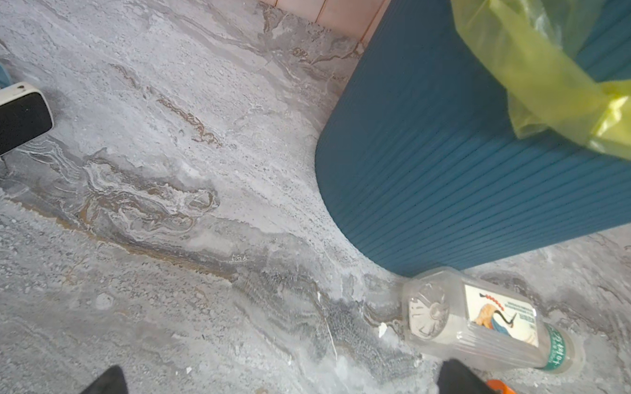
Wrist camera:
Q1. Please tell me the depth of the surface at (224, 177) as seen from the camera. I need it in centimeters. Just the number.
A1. 27.5

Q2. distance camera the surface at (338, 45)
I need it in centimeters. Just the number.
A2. 44.1

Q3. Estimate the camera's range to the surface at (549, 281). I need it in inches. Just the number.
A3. 15.8

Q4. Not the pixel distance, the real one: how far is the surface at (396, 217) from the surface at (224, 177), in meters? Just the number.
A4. 0.148

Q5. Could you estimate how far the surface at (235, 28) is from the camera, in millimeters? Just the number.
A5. 370

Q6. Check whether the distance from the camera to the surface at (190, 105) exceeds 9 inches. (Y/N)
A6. Y

